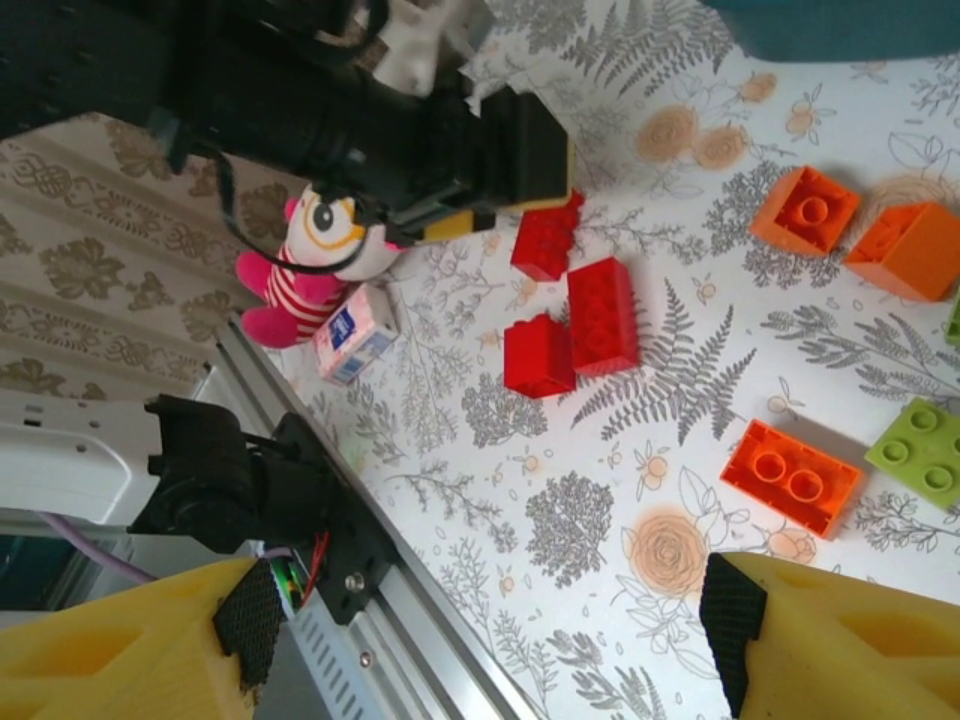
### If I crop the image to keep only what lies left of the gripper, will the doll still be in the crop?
Yes.

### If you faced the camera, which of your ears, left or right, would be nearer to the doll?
Right.

